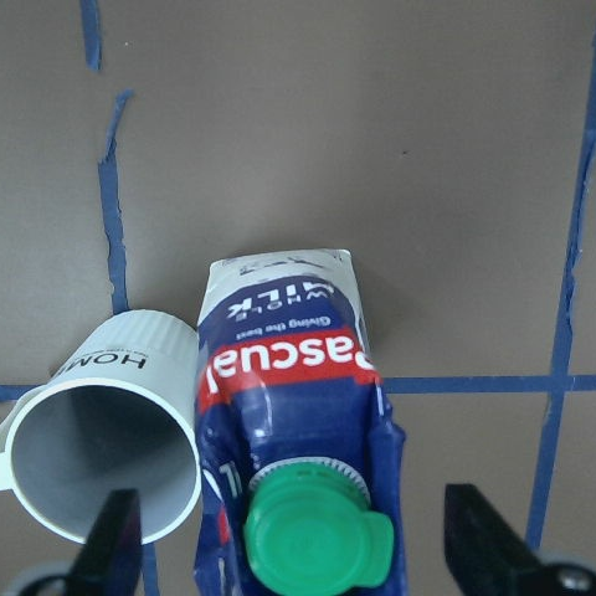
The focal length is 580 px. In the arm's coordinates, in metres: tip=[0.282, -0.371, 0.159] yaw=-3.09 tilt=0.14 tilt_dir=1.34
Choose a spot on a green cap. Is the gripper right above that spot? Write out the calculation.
Green cap: pixel (314, 539)
Where the gripper would land: (290, 507)
Gap right in the picture ≈ 0.005 m
Gap up in the picture ≈ 0.007 m, after correcting for the viewing angle (in raw pixels, the point is below the landing spot)
Picture right, in the arm's axes = (cos(yaw), sin(yaw)) = (cos(-3.09), sin(-3.09)) = (-0.999, -0.052)
Picture up, in the arm's axes = (-sin(yaw), cos(yaw)) = (0.052, -0.999)
Move = gap right × picture right + gap up × picture up = 0.005 × (-0.999, -0.052) + 0.007 × (0.052, -0.999) = (-0.005, -0.007) m
New position = tip + move = (0.282, -0.371) + (-0.005, -0.007) = (0.277, -0.378) m
Length of the move = √((-0.005)² + (-0.007)²) = 0.009 m
Lined up (within 0.02 m)? 0.009 < 0.02, so yes
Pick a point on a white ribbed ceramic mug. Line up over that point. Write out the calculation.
White ribbed ceramic mug: pixel (104, 427)
Where the gripper would land: (290, 507)
Gap right in the picture ≈ -0.096 m
Gap up in the picture ≈ -0.045 m, after correcting for the viewing angle (in raw pixels, the point is above the landing spot)
Picture right, in the arm's axes = (cos(yaw), sin(yaw)) = (cos(-3.09), sin(-3.09)) = (-0.999, -0.052)
Picture up, in the arm's axes = (-sin(yaw), cos(yaw)) = (0.052, -0.999)
Move = gap right × picture right + gap up × picture up = -0.096 × (-0.999, -0.052) + (-0.045) × (0.052, -0.999) = (0.094, 0.050) m
New position = tip + move = (0.282, -0.371) + (0.094, 0.050) = (0.376, -0.321) m
Length of the move = √(0.094² + 0.050²) = 0.106 m
Lined up already (within 0.02 m)? 0.106 ≥ 0.02, so no
